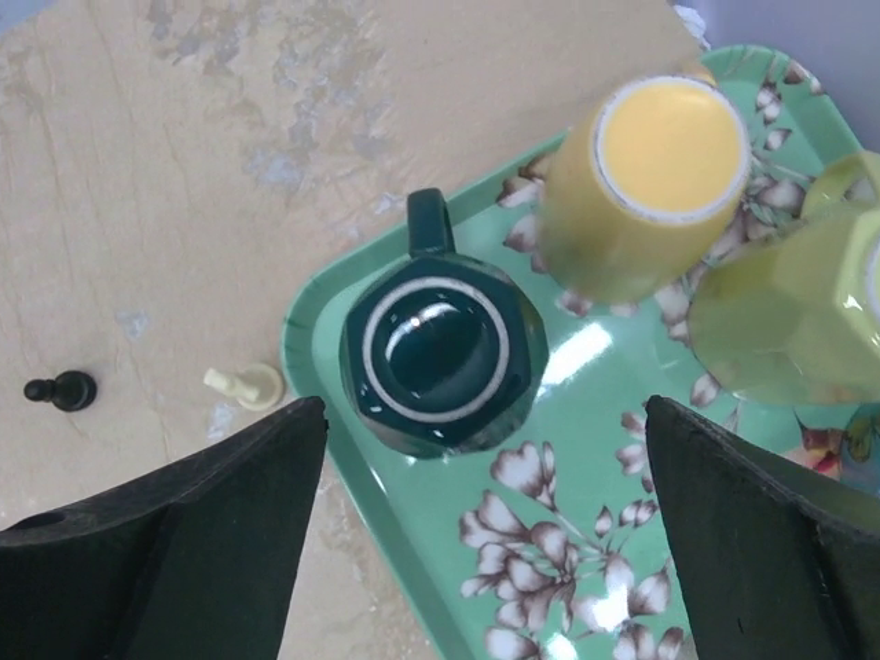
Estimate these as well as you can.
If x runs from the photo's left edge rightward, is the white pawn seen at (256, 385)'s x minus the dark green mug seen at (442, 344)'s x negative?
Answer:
yes
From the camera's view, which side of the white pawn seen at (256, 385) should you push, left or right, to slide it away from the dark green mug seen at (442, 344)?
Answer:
right
